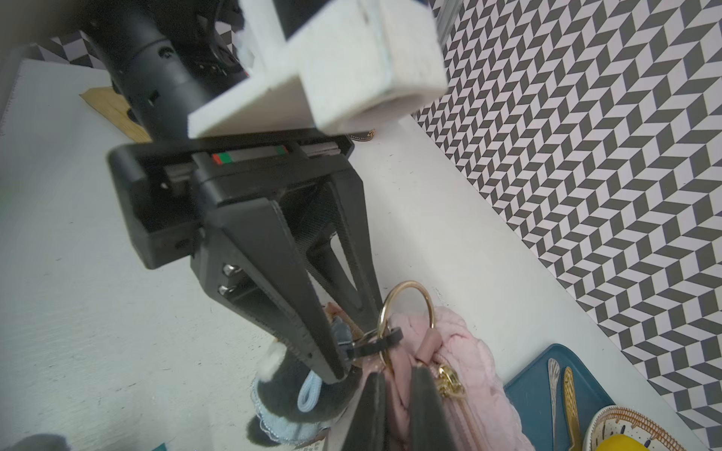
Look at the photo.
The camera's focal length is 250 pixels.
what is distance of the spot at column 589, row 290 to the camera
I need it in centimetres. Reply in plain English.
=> The camera is 45.7cm from the spot at column 589, row 290.
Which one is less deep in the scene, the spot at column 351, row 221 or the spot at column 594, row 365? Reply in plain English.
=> The spot at column 351, row 221 is the nearer one.
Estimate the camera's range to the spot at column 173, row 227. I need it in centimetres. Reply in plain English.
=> Somewhere near 9.0cm.
